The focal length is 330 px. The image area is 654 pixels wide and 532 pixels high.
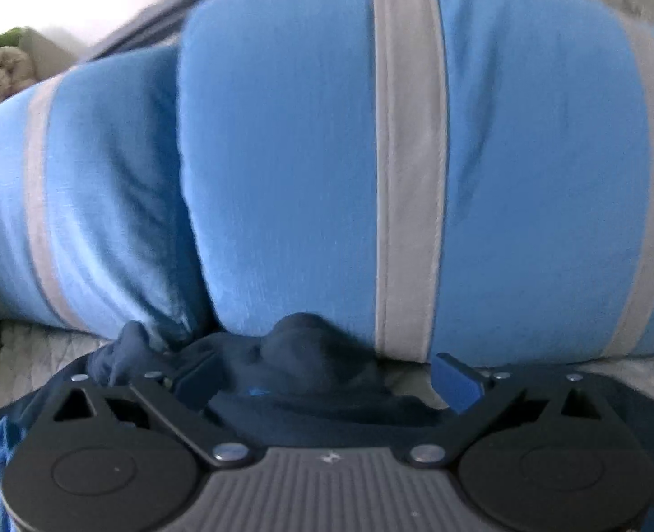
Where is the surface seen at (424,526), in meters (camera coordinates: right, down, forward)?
(0.014, 0.038, 0.036)

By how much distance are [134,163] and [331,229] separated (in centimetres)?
18.0

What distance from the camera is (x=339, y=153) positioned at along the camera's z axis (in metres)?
0.203

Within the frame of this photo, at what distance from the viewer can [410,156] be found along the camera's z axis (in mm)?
193

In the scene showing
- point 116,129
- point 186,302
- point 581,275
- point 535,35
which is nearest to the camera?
point 535,35

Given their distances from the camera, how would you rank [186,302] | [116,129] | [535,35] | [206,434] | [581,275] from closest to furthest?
[206,434], [535,35], [581,275], [116,129], [186,302]

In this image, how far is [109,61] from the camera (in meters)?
0.224

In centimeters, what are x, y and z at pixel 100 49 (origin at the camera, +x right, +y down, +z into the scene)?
(-28.2, -27.2, 28.0)

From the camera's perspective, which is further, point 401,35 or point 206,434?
point 401,35

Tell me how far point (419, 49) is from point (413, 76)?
0.019 m

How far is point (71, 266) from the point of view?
0.871ft

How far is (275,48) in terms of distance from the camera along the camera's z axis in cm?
19.0

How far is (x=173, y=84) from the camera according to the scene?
0.793 ft

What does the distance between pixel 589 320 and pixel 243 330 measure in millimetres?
301

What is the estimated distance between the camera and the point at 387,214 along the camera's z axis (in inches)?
8.25

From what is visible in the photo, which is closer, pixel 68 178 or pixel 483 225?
pixel 483 225

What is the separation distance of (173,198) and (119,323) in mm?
140

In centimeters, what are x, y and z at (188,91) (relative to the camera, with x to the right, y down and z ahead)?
(-10.5, -13.3, 21.5)

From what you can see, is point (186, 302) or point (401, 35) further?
point (186, 302)

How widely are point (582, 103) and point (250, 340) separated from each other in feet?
1.050

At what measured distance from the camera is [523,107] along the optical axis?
166mm

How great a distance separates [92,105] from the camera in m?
0.225

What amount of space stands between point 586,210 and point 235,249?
10.18 inches
